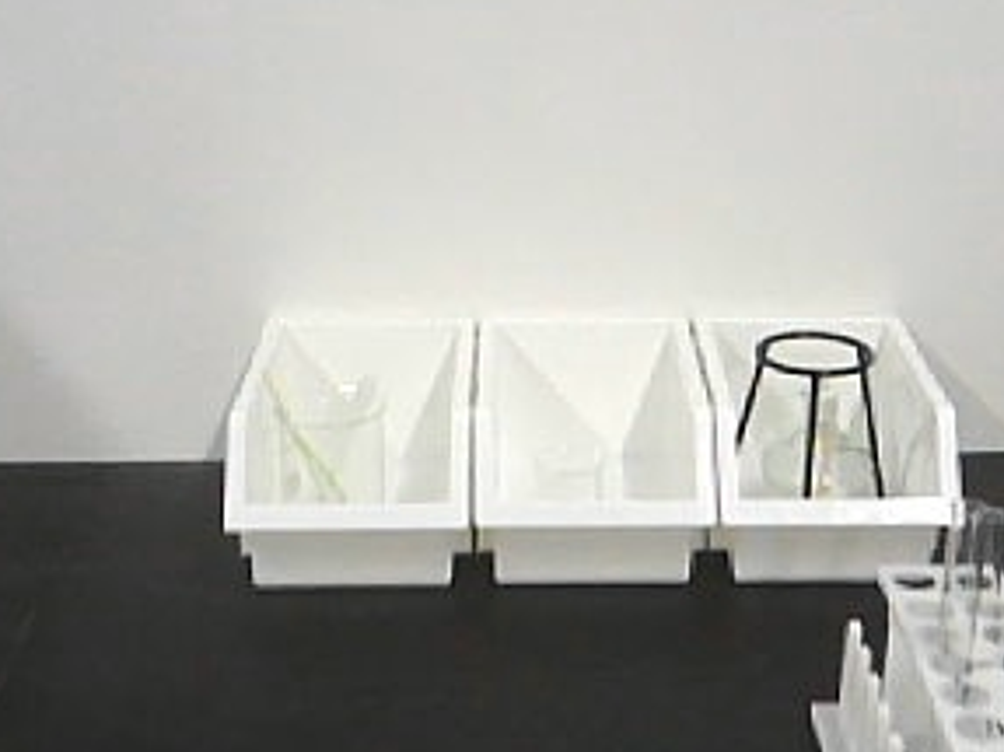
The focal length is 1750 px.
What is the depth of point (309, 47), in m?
1.216
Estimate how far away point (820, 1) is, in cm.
120.7
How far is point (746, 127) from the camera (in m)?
1.240
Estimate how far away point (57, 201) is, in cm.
126.0
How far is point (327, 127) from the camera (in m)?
1.236
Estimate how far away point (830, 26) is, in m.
1.215
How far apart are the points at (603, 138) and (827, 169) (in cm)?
16.1
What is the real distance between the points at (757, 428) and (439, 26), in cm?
36.8
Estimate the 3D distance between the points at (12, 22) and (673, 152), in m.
0.469
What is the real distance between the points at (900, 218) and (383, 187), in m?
0.376
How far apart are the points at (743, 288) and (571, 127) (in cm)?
17.2
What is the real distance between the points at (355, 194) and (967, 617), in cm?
58.1
